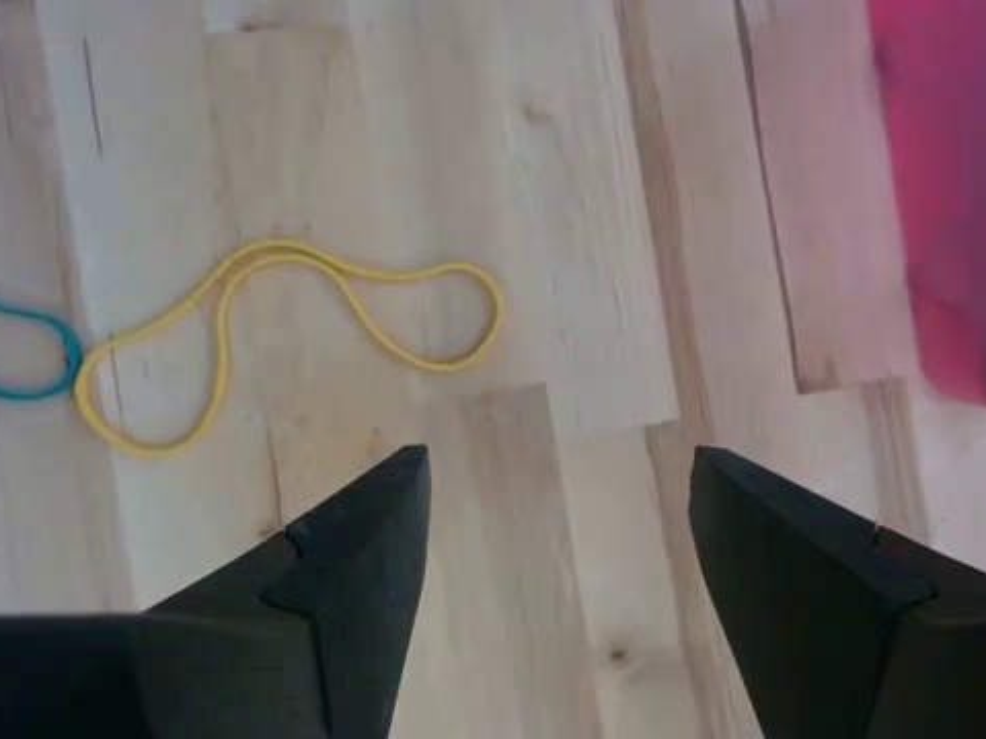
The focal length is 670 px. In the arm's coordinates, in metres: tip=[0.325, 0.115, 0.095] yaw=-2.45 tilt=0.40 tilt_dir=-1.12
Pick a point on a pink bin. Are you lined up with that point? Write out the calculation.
Pink bin: at (962, 50)
Spot straight below the gripper: (508, 435)
Error right in the image: about 0.136 m
Error up in the image: about 0.120 m
Image right, in the arm's axes = (cos(yaw), sin(yaw)) = (cos(-2.45), sin(-2.45)) = (-0.770, -0.638)
Image up, in the arm's axes = (-sin(yaw), cos(yaw)) = (0.638, -0.770)
Move = error right * image right + error up * image up = 0.136 * (-0.770, -0.638) + 0.120 * (0.638, -0.770) = (-0.028, -0.179) m
Target = tip + move = (0.325, 0.115) + (-0.028, -0.179) = (0.297, -0.064) m
Length of the move = sqrt((-0.028)^2 + (-0.179)^2) = 0.181 m
Lined up (within 0.02 m)? 0.181 >= 0.02, so no
